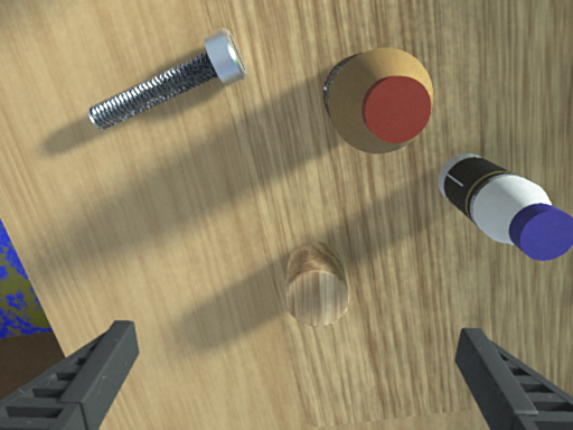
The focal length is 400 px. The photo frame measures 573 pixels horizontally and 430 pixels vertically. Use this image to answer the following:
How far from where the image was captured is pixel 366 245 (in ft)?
1.18

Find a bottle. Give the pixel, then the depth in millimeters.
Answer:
(383,103), 180 millimeters

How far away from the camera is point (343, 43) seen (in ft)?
0.99

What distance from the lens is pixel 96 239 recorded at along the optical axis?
369 mm

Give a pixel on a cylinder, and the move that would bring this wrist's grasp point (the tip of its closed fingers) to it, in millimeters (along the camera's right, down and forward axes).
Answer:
[316, 284], offset (21, 18, 195)

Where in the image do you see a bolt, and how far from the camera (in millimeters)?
(175,81), 291 millimeters

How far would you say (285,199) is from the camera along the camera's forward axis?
34.7 centimetres

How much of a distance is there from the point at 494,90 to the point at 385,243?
15.1 cm

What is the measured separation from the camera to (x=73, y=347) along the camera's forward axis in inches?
16.28

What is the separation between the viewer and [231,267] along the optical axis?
372 millimetres

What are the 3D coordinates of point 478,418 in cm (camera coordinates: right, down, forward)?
(20.5, 21.7, 42.2)

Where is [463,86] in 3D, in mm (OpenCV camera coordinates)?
(138, -100, 308)

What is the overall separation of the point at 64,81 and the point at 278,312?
0.904ft

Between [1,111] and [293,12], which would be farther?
[1,111]

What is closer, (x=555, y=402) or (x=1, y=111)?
(x=555, y=402)

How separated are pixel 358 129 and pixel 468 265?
21.8 cm

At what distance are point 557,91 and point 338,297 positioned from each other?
0.23 m

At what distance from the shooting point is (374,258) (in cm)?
36.2

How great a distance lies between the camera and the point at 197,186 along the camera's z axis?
13.64 inches

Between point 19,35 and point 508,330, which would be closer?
point 19,35
